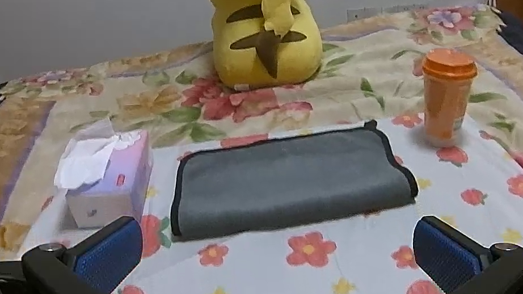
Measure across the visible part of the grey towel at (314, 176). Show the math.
True size ≈ 30.3 cm
Opposite edges: (173, 202), (397, 162)
Size in the image = √((397 - 173)² + (202 - 162)²) = 228 px
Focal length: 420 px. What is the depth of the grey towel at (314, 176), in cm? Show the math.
Distance from the camera = focal length × true size / size in the image = 420 × 30.3 / 228 = 55.8 cm
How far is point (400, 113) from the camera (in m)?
0.743
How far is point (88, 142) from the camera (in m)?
0.553
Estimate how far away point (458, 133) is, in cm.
60.2
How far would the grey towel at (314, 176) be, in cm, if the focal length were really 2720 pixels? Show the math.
Distance from the camera = focal length × true size / size in the image = 2720 × 30.3 / 228 = 361.5 cm
